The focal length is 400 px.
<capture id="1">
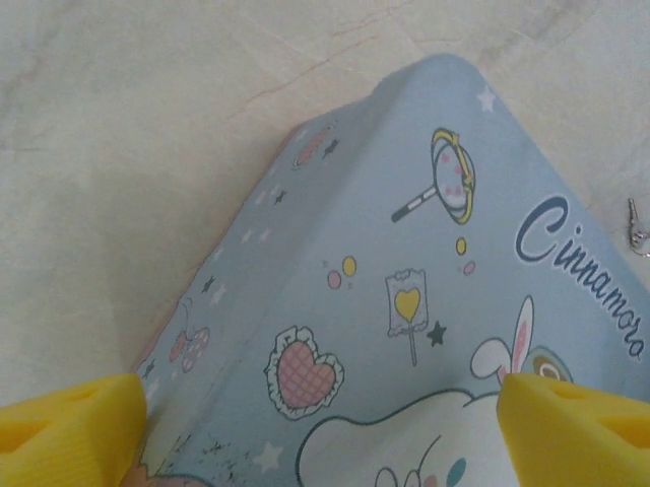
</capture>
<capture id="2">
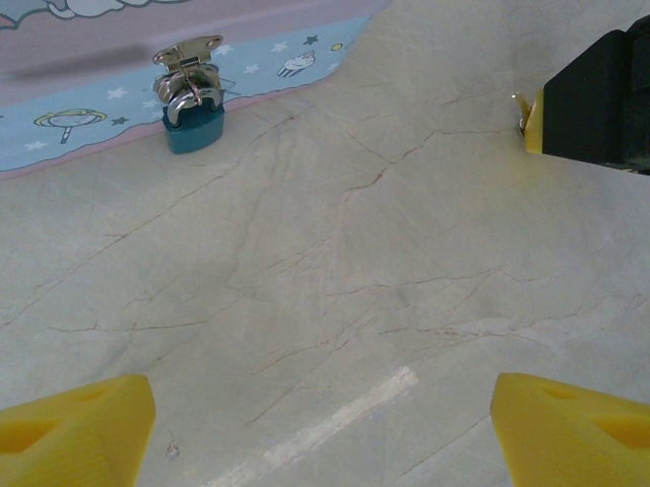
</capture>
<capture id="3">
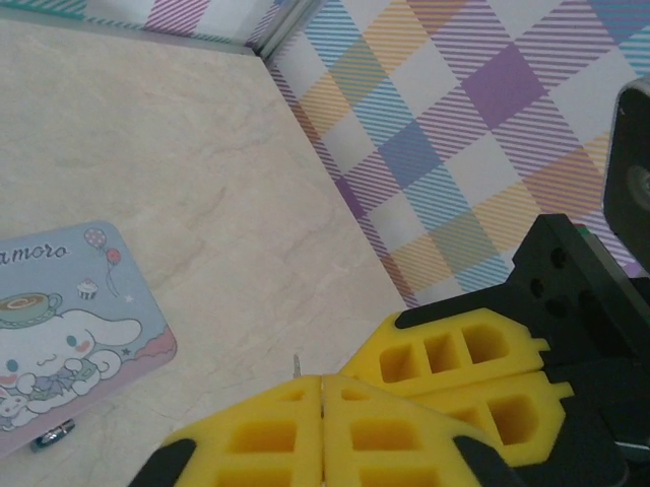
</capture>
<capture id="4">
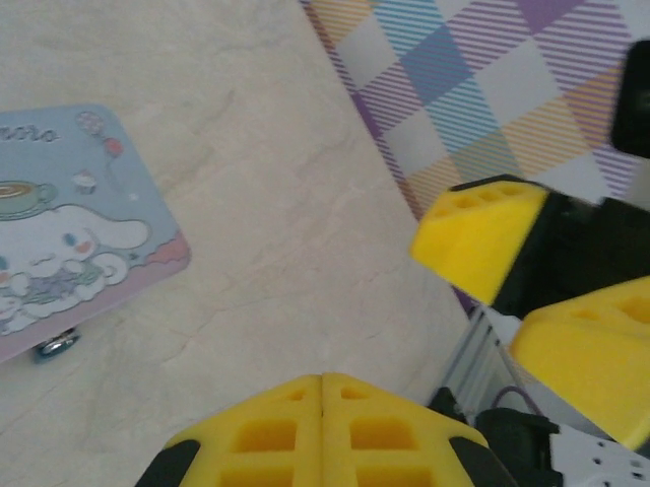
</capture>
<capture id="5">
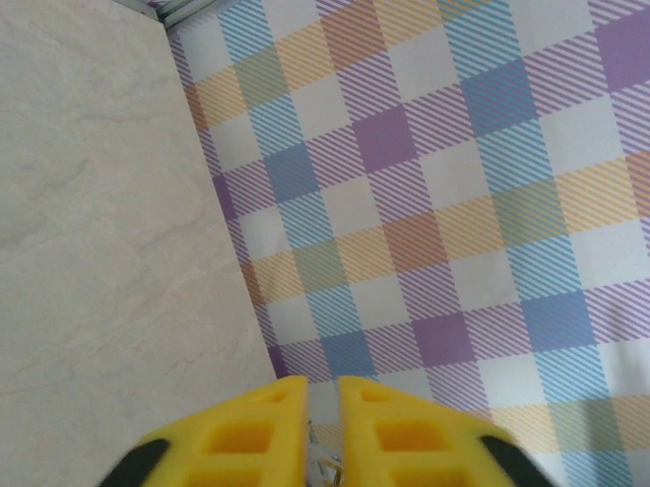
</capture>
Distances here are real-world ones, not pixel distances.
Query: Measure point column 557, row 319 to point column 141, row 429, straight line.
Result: That's roughly 60.0 cm.
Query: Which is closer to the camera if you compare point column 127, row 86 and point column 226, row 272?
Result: The closer one is point column 127, row 86.
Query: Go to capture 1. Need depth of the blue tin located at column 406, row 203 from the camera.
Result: The camera is 8.6 cm from the blue tin located at column 406, row 203.
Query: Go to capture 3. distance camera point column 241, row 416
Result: 7.0 cm, roughly.
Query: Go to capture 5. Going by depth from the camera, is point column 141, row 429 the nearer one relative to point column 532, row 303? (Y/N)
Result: Y
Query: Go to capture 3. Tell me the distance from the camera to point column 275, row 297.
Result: It's 51.0 cm away.
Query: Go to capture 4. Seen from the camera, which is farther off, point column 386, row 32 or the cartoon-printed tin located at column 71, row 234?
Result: Probably point column 386, row 32.
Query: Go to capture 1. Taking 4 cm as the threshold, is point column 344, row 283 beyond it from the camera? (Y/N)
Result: Y
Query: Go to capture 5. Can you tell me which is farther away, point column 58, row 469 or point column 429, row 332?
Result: Point column 429, row 332 sits farther back.
